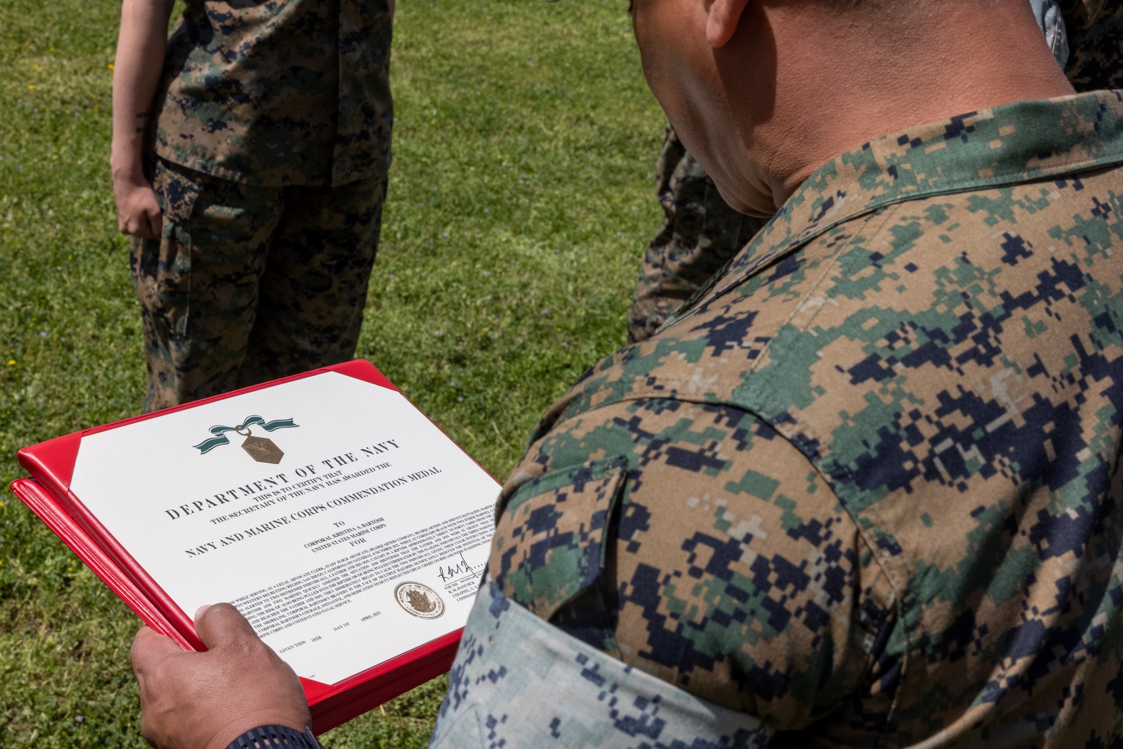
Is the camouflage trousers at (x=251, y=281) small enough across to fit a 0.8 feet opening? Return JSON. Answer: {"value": false}
